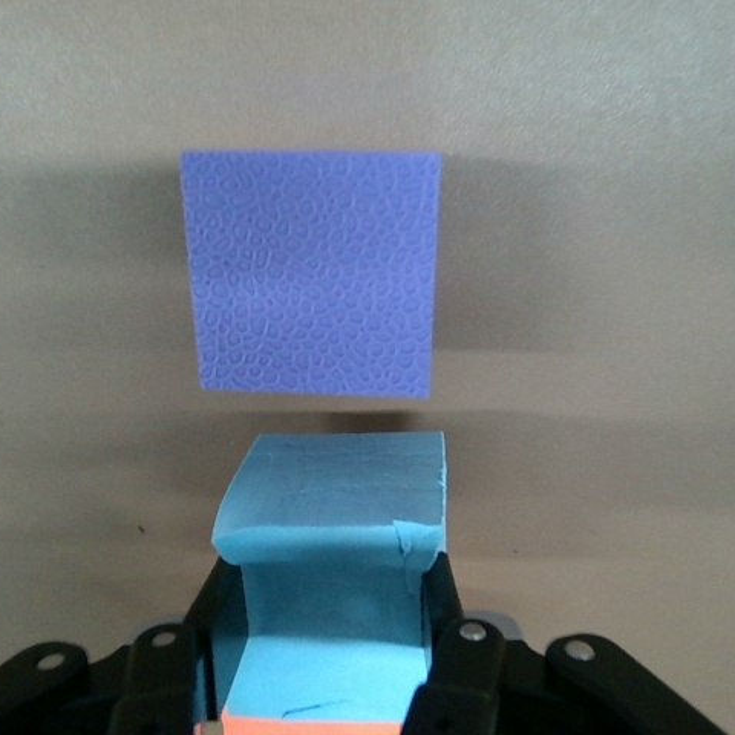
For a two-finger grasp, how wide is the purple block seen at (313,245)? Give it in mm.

61 mm

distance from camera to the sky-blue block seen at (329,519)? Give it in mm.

149 mm

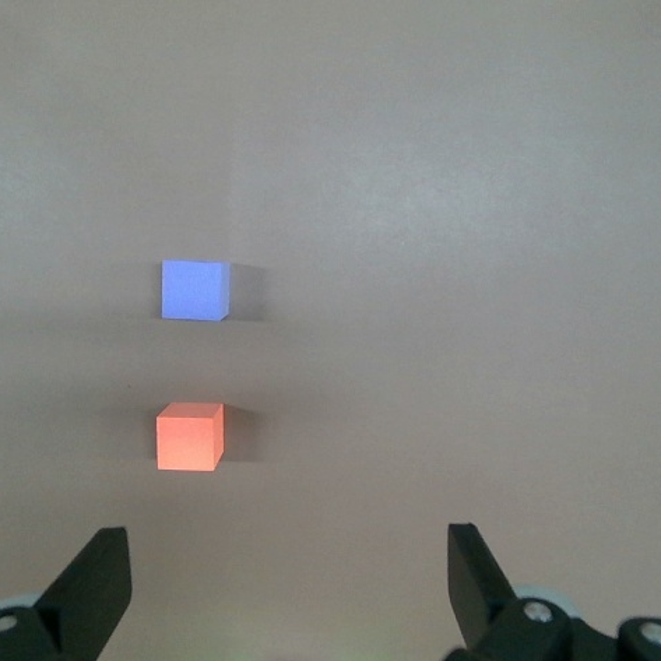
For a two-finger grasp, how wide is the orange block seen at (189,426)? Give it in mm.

71 mm

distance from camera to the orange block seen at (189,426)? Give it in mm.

583 mm

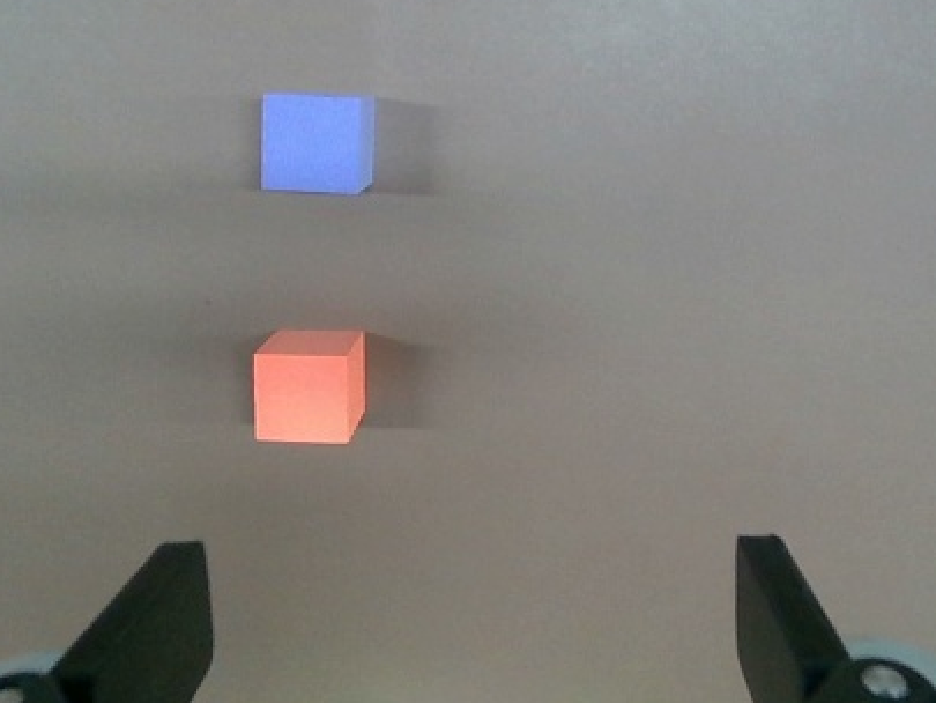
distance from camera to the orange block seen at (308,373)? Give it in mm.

580 mm

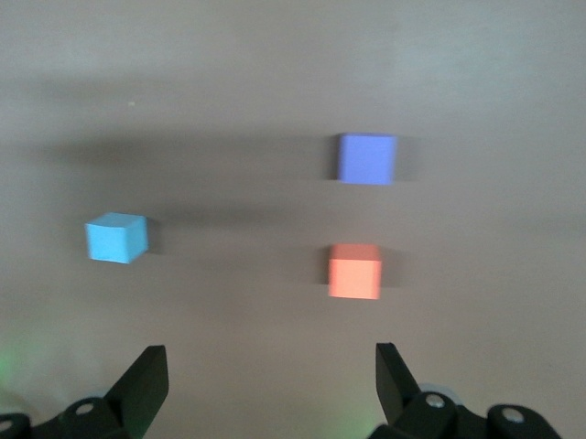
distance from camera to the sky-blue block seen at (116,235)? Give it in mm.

525 mm

